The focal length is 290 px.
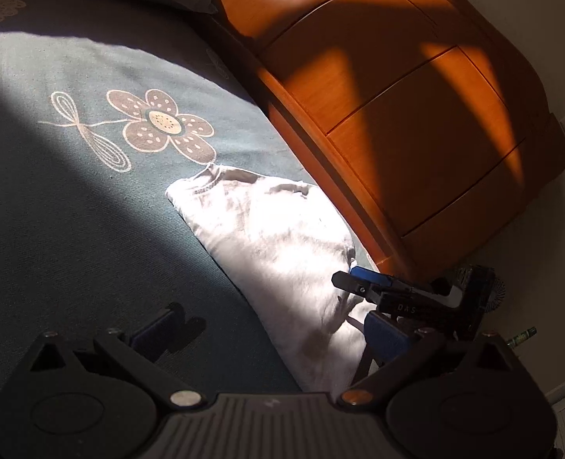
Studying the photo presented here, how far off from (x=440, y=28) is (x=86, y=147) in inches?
28.01

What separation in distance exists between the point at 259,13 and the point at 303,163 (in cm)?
40.6

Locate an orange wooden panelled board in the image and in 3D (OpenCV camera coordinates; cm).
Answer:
[411, 116], at (26.3, -23.2, 52.1)

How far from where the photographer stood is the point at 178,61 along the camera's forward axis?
1.391 ft

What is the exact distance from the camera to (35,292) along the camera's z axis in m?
0.120

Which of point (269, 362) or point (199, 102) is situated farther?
point (199, 102)

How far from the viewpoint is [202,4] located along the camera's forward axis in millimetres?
561

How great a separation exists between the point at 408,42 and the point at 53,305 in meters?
0.714

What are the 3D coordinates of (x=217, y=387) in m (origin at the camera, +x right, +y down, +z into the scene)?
(-0.045, 0.110, 0.180)

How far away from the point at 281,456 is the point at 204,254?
0.708 ft

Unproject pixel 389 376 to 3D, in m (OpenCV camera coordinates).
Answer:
(0.029, 0.039, 0.068)

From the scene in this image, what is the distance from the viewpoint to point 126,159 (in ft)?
0.759

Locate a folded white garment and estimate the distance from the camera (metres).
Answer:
(275,246), 0.325 metres

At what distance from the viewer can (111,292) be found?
0.161 metres

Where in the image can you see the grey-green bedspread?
(78,222)

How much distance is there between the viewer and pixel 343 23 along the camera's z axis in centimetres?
52.2

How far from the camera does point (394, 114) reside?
1.741 feet

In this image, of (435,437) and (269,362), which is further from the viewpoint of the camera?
(269,362)

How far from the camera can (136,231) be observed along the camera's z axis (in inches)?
7.97

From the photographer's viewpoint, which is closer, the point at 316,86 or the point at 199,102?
the point at 199,102
